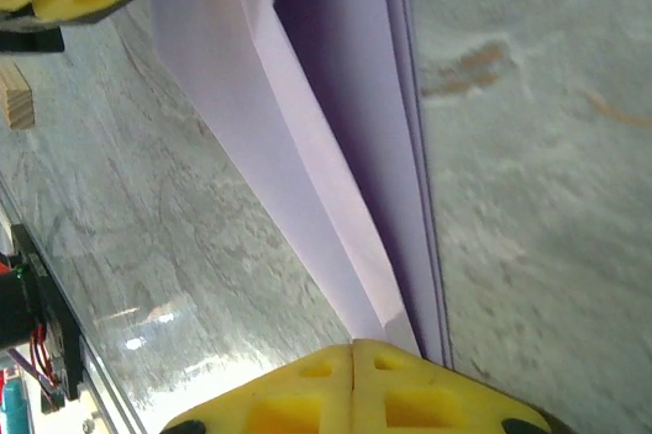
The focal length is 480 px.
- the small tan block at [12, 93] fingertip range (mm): 330
